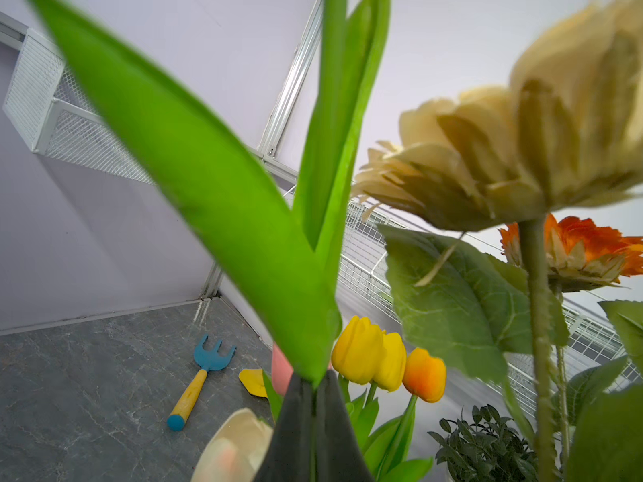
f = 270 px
Tell me the distance from the viewpoint to the surface at <152, 316>. Measure in mm. -> 571 millimeters.
Find the depth of the surface at <351, 436>. Measure in mm. -> 69 millimeters.
Tell me whether the surface at <226, 368> is closer to the camera than the surface at <584, 255>. -> No.
In terms of distance to the camera, which is greater: the surface at <401, 280> or the surface at <6, 217>? -> The surface at <6, 217>.
